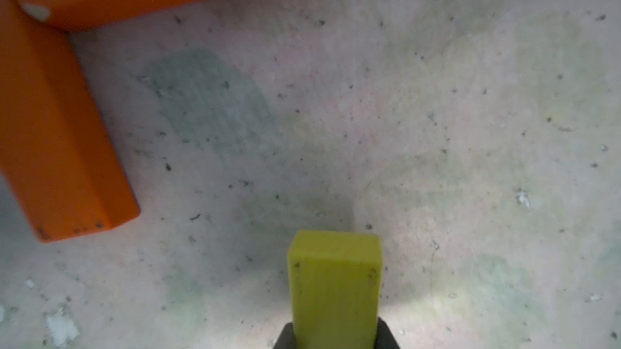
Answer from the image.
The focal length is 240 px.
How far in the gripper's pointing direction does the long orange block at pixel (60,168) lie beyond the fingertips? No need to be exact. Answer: Roughly 1 centimeter
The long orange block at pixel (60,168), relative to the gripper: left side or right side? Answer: Left
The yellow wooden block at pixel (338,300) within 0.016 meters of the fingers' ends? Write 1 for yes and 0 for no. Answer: 0
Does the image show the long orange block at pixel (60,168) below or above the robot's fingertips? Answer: Above
